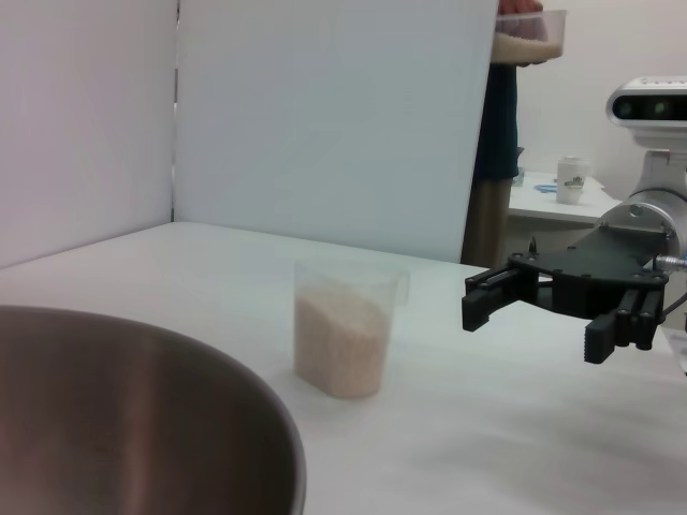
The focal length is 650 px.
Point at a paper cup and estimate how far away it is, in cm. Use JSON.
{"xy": [571, 178], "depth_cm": 181.6}
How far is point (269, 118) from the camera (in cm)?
84.0
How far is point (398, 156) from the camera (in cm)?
80.5
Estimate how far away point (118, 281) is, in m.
0.616
